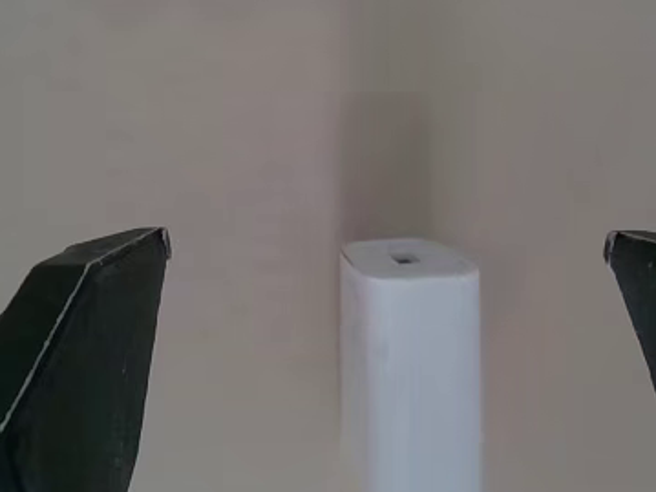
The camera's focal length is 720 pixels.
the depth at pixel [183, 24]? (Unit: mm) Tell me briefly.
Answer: The distance from the camera to pixel [183, 24] is 146 mm.
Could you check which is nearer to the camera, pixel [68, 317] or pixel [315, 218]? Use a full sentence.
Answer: Weighing pixel [68, 317] against pixel [315, 218] for camera distance, the nearer is pixel [68, 317].
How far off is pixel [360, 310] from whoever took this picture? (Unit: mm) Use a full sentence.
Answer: From the look of it, pixel [360, 310] is 137 mm from the camera.
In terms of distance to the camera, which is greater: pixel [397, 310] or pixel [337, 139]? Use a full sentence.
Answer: From the camera's viewpoint, the farther of pixel [397, 310] and pixel [337, 139] is pixel [337, 139].
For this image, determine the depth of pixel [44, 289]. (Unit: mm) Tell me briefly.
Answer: The range from the camera to pixel [44, 289] is 74 mm.
